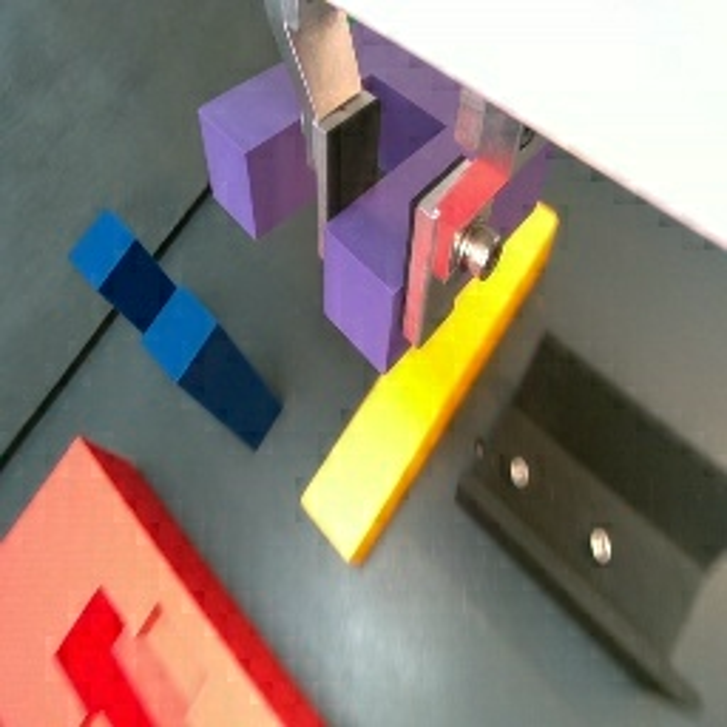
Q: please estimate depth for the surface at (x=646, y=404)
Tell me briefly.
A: Around 0.269 m.
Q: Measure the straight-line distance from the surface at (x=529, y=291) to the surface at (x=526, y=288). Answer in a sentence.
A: My estimate is 0.019 m.
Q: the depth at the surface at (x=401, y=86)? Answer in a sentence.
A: It's 0.192 m away.
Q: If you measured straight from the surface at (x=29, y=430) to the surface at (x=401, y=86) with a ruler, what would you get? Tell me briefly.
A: Close to 0.335 m.
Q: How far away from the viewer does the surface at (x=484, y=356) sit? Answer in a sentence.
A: The camera is 0.279 m from the surface at (x=484, y=356).
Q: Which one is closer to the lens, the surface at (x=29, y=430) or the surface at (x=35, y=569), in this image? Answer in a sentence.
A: It looks like the surface at (x=35, y=569) is nearer.
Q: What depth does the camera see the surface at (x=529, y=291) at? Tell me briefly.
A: About 0.302 m.
